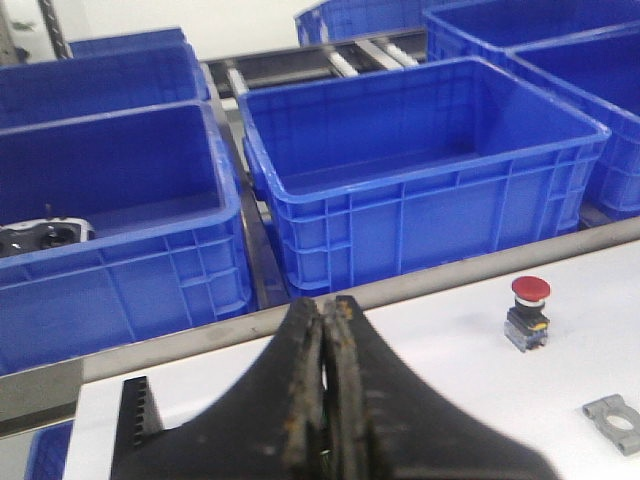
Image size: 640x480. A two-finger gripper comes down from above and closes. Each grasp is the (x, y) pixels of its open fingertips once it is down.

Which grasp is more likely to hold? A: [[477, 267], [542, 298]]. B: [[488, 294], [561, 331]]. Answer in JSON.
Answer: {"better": "B", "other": "finger_hits_object"}

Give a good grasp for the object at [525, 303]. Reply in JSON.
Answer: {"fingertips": [[498, 302], [557, 315]]}

